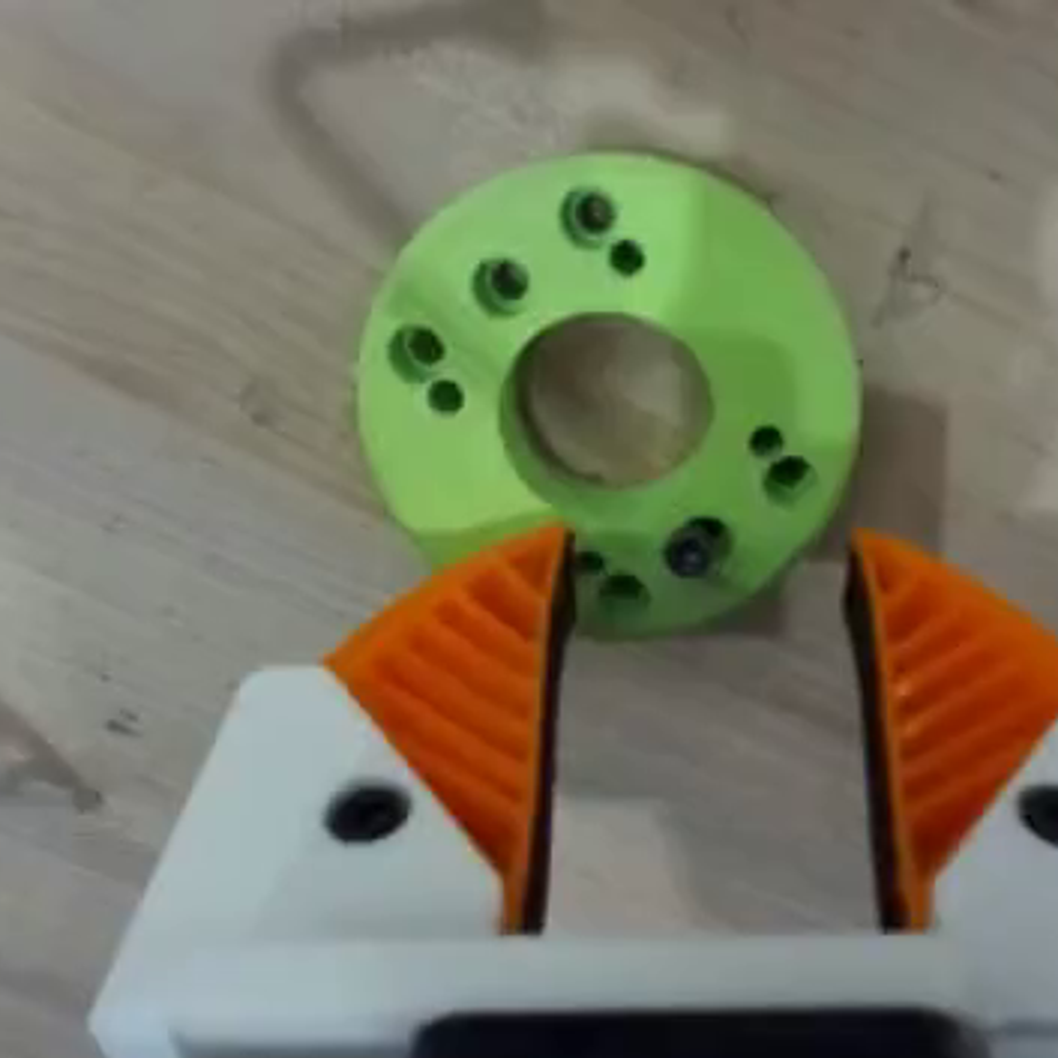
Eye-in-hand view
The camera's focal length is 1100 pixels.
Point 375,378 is 2 cm above the table.
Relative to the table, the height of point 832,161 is 0 cm.
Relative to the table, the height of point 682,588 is 2 cm.
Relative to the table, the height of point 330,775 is 11 cm.
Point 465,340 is 2 cm above the table.
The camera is 21 cm above the table.
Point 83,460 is 0 cm above the table.
